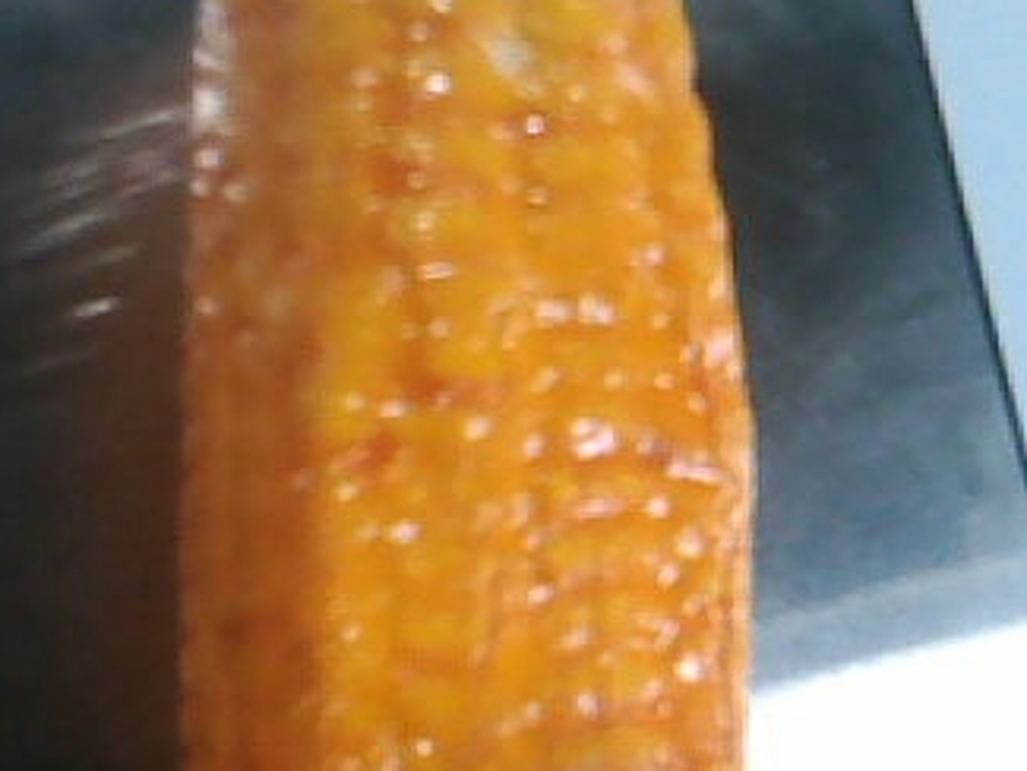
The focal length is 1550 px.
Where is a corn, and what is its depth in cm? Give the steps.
Pixel: (466, 469)
Edge pixels: (184, 619), (747, 619)
Apparent size = 747 − 184 = 563 px
True size ≈ 3.8 cm
Depth = focal length × true size ÷ apparent size = 1550 × 3.8 ÷ 563 = 10.5 cm
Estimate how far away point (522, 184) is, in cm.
10.4
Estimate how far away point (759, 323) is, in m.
0.163
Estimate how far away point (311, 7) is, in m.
0.105
